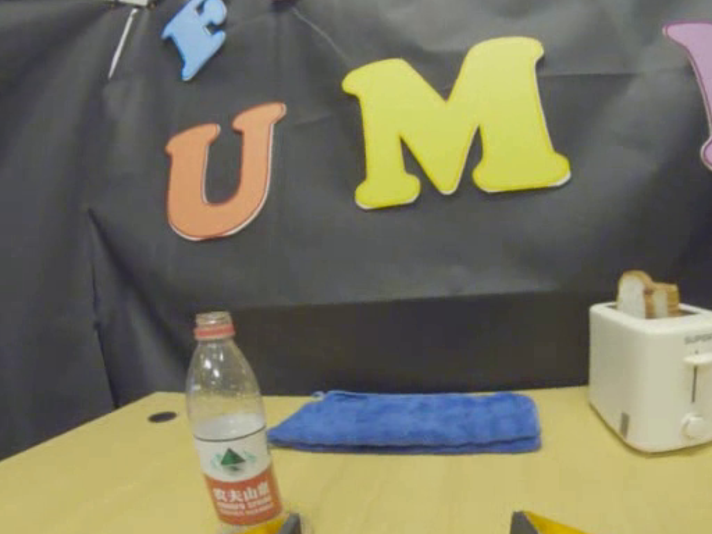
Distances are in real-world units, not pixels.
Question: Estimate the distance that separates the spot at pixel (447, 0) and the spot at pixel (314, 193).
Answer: Roughly 523 millimeters in a straight line.

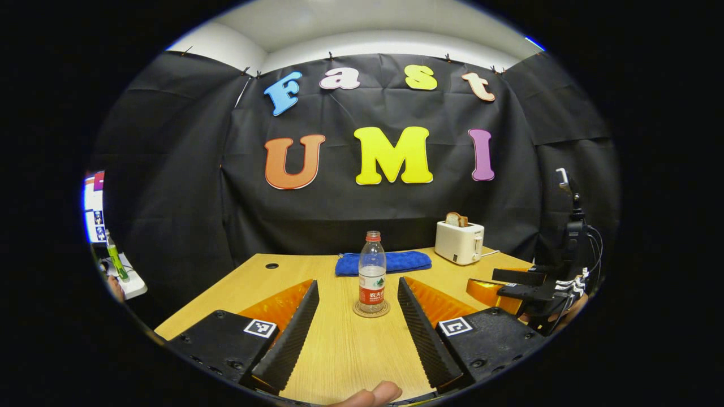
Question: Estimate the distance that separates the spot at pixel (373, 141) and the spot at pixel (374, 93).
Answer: Roughly 302 millimeters in a straight line.

